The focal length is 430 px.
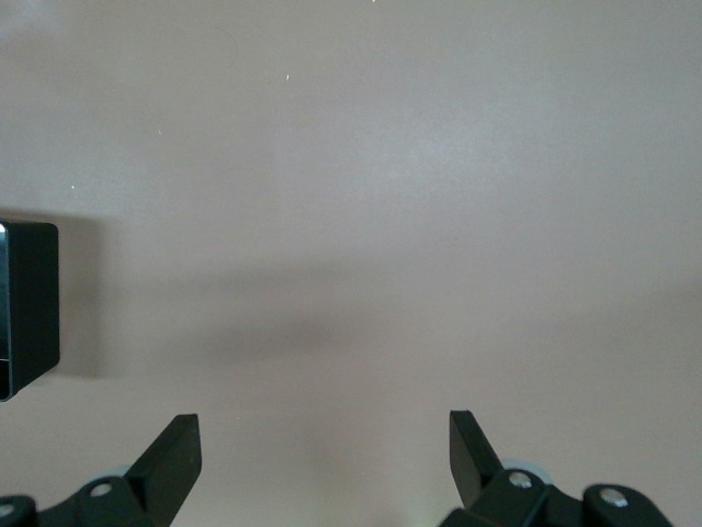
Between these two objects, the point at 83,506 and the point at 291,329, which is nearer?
the point at 83,506

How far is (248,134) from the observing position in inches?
23.83

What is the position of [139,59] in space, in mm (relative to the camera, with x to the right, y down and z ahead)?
(-303, -291, 596)

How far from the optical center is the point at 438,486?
0.673 meters

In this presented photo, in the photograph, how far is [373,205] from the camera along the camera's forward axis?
61.4 cm

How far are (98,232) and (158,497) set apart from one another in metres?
0.619

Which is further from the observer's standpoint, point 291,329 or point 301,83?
point 291,329

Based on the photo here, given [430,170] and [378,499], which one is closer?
[430,170]

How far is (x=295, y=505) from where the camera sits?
26.98 inches

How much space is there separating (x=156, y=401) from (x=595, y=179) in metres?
0.740

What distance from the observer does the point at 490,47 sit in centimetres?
57.9

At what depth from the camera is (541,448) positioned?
65.7cm

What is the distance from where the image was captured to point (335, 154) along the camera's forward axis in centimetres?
60.5

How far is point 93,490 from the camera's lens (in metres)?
0.103

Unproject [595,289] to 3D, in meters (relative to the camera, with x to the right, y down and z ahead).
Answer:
(0.355, 0.035, 0.620)

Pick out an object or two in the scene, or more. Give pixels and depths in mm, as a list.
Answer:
- box (27, 312): 571 mm

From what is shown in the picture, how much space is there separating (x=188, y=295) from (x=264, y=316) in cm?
12.1

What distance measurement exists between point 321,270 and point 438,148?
0.793ft
